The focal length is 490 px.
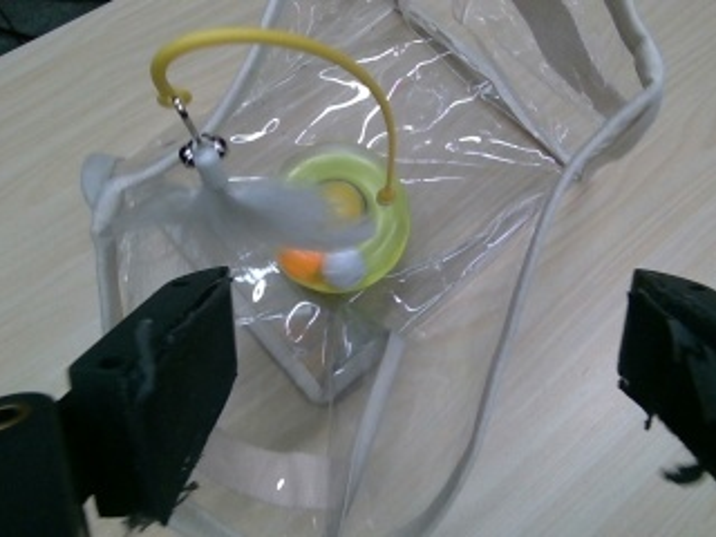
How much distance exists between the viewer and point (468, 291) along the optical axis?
32.2 cm

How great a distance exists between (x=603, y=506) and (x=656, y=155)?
0.825 feet

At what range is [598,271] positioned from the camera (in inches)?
12.87

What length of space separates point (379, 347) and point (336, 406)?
44mm

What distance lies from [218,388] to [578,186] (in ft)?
1.066

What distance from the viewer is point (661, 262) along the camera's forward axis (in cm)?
32.9

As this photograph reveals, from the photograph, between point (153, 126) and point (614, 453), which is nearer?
point (614, 453)

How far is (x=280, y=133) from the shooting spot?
0.350 m

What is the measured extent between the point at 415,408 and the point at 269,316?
0.356ft

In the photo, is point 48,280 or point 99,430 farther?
point 48,280

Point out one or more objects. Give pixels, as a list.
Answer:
- white feathery tuft (258,206)

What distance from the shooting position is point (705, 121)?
0.360 metres

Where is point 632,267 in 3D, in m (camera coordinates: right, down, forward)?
(0.192, -0.001, 0.328)

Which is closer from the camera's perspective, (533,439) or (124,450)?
(124,450)

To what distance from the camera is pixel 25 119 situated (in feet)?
1.147

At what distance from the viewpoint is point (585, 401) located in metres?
0.304

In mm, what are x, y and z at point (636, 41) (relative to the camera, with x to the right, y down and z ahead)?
(88, -72, 148)

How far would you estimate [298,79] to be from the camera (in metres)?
0.361
